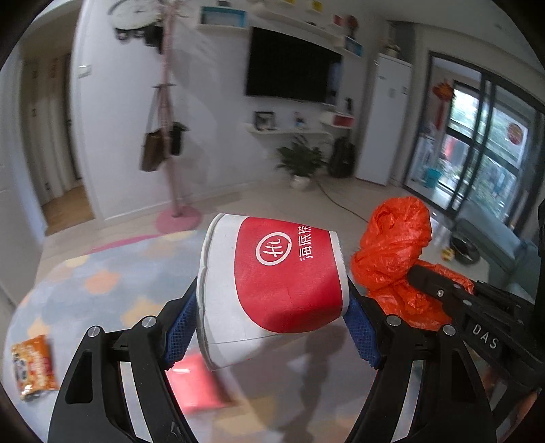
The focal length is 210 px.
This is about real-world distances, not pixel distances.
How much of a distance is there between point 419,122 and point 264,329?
10.417ft

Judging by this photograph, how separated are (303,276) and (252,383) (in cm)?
13.6

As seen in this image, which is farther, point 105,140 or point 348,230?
point 348,230

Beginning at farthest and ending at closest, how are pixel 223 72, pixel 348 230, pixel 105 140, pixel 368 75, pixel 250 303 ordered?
1. pixel 368 75
2. pixel 348 230
3. pixel 223 72
4. pixel 105 140
5. pixel 250 303

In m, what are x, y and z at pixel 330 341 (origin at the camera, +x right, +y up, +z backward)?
(0.061, -0.120, -0.188)

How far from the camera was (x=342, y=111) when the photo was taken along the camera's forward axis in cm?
206.9

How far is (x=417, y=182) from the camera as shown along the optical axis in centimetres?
284.8

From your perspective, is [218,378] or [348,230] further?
[348,230]

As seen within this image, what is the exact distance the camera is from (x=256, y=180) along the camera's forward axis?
1992 millimetres

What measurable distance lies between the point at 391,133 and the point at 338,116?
735 mm

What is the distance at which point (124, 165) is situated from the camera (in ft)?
4.00

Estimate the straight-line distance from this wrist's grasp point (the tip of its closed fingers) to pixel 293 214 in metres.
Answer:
1.61

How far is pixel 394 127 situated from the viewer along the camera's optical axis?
2.00 meters

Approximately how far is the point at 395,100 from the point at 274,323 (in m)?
2.70

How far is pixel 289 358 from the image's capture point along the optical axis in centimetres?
17.3

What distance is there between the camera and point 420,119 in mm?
2044

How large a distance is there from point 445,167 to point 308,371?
14.381 ft

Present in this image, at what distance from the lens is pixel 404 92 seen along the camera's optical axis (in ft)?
5.60

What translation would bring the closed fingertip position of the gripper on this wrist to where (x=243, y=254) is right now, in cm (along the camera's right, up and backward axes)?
(-1.4, 2.0, 2.5)

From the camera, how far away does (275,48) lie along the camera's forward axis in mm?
1249

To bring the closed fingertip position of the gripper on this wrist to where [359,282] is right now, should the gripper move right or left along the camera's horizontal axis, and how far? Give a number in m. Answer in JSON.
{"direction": "right", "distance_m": 0.079}

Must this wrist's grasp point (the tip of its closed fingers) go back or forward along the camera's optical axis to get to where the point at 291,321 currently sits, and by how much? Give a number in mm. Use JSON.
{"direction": "back", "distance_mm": 42}

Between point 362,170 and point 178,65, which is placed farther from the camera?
point 362,170

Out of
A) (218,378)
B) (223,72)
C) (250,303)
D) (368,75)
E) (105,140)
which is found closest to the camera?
(250,303)

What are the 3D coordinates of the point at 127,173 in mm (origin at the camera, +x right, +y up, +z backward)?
(-1083, 391, -1268)

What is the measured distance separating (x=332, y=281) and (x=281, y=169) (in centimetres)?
207.1

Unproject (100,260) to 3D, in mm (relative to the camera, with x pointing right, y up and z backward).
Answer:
(-254, -51, -229)
